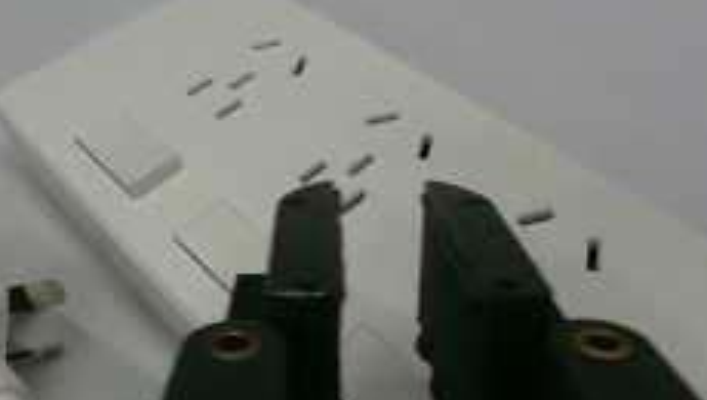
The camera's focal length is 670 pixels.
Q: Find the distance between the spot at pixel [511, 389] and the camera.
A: 7.4 centimetres
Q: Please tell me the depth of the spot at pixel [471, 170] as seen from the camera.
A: 14.8 centimetres
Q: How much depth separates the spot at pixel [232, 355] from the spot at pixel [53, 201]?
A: 11.3 centimetres
